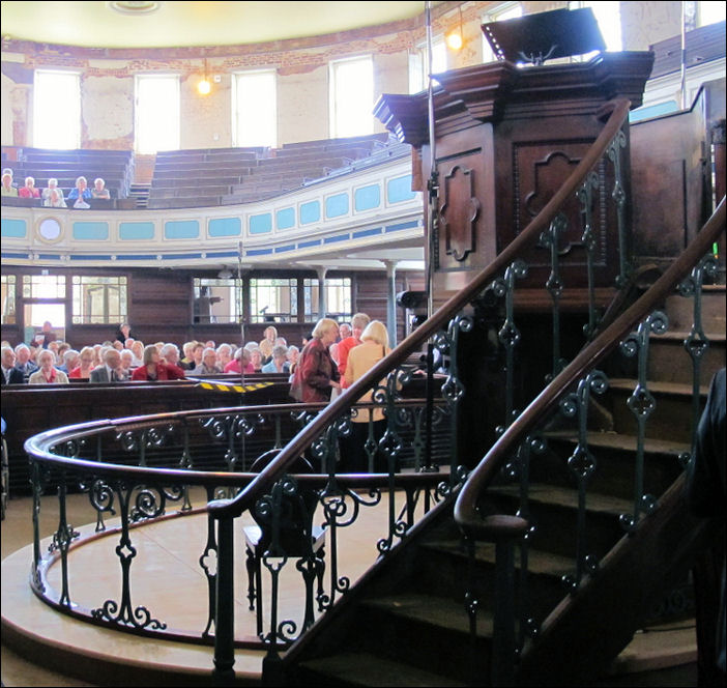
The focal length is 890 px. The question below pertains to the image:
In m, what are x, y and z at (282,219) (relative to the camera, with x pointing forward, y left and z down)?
(13.20, 1.20, -1.85)

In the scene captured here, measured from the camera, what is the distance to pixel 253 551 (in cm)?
336

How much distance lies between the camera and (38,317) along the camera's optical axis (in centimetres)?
851

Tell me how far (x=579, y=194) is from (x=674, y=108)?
14.5 ft

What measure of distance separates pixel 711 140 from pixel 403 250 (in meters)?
8.76

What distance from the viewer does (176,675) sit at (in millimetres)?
2803

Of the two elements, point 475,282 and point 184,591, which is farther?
point 184,591

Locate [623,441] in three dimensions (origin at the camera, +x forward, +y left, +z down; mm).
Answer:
(2902, -847, 318)

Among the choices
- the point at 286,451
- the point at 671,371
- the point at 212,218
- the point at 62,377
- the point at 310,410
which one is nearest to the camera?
the point at 286,451

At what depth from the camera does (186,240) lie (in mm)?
14508

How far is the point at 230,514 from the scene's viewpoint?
8.55ft

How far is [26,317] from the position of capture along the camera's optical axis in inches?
104

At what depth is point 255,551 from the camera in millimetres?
2996

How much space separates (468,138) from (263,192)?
33.0ft

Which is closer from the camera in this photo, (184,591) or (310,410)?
(184,591)

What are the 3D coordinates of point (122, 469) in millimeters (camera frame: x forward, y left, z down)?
(3109, 839, 438)

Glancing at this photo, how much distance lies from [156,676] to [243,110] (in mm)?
5422

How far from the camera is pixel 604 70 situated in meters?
3.25

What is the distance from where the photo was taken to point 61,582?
3.72 metres

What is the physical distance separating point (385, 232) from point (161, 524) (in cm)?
629

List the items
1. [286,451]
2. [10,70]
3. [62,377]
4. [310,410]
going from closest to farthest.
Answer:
[10,70] < [286,451] < [310,410] < [62,377]

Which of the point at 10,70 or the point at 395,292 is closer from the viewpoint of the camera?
the point at 10,70

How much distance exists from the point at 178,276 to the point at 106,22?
48.4 feet
